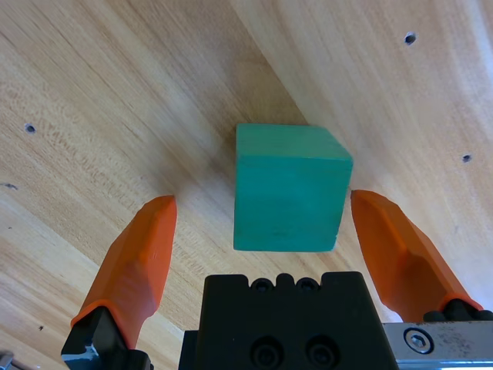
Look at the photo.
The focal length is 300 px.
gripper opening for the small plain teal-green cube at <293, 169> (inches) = 1.6
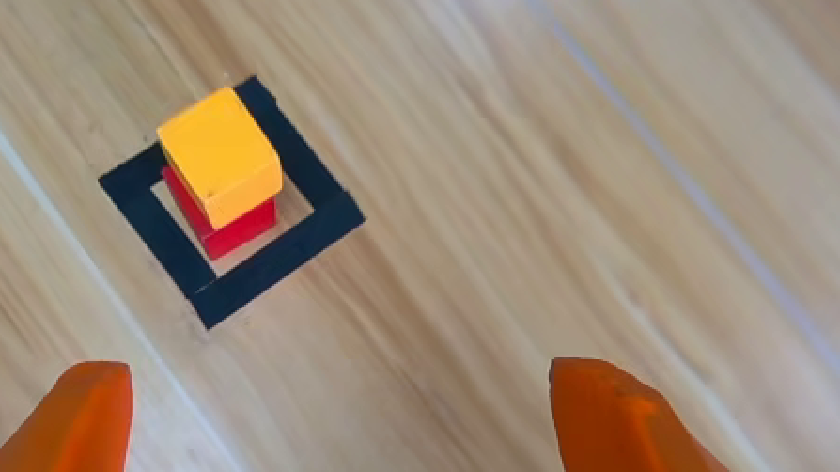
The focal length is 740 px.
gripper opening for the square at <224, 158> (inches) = 1.5
